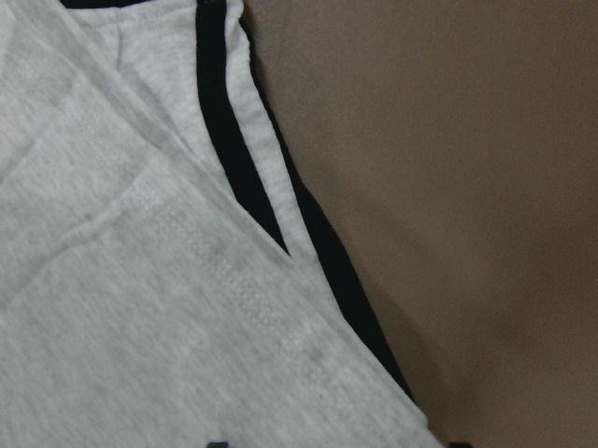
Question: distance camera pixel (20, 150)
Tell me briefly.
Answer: Estimated at 6.5 in.

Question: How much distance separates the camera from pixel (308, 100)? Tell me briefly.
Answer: Looks like 6.4 in.

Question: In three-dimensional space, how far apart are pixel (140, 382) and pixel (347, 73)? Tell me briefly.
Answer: roughly 5.3 in

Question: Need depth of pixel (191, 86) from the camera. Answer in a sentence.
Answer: I'd estimate 6.4 in.

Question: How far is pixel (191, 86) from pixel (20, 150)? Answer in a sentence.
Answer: It comes to 2.8 in.

